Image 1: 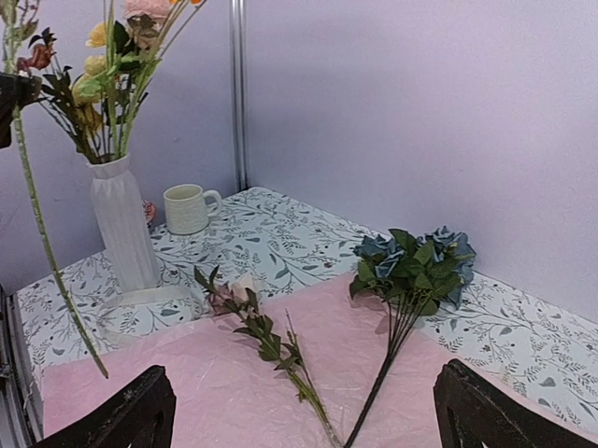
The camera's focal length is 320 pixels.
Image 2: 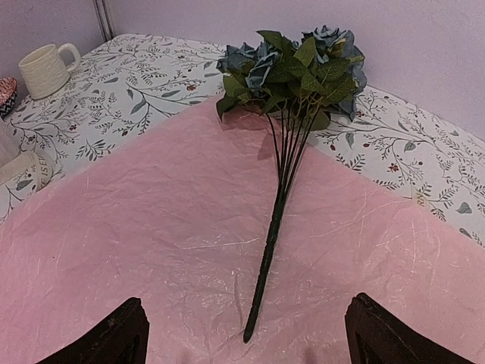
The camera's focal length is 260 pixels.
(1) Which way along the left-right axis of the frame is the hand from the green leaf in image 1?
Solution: left
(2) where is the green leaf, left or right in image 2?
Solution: right
